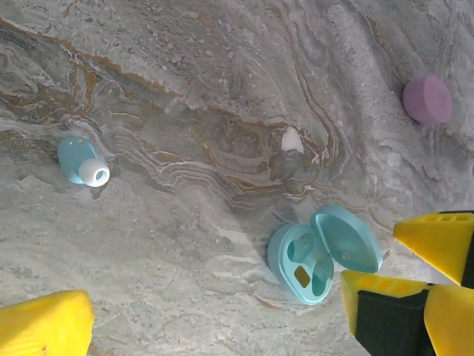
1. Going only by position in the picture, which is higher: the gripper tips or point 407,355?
the gripper tips
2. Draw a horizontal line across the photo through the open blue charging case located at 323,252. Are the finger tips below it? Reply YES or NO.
YES
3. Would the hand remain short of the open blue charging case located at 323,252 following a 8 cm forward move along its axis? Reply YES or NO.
YES
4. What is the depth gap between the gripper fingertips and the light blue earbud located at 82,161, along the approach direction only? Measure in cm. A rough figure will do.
around 6 cm
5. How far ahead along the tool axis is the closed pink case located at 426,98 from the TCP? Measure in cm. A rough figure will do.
around 25 cm
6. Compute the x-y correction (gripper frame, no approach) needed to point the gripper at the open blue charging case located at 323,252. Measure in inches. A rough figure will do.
right by 2 in, then down by 3 in
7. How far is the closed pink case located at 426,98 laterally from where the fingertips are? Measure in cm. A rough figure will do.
right by 16 cm
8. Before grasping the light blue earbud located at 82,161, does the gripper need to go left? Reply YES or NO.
YES
